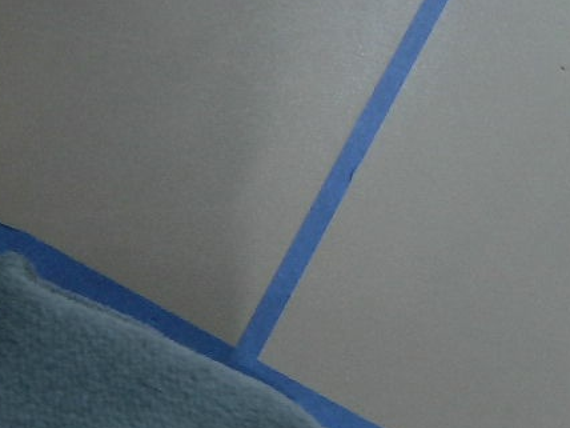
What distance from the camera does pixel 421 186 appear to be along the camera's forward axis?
0.26 meters

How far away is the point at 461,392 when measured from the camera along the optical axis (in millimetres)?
270

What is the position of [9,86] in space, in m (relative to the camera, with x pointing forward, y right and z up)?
(0.196, -0.087, 0.041)

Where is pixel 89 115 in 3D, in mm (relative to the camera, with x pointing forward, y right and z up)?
(206, -65, 33)

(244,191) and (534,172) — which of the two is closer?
(244,191)

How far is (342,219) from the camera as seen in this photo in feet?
0.80

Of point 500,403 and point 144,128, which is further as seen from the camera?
point 500,403

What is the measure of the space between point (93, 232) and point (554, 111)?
21.1 centimetres

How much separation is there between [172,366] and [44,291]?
4.5 cm

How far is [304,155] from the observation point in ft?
0.78

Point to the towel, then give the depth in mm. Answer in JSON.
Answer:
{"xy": [73, 395], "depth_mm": 188}

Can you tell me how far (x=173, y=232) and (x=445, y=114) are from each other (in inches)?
4.94

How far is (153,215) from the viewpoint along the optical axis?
216 millimetres

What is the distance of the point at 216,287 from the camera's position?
0.23 m

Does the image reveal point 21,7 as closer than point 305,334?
Yes

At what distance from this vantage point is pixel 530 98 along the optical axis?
278 mm

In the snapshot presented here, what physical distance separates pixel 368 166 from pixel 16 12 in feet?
0.45

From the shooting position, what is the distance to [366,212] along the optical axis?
248mm
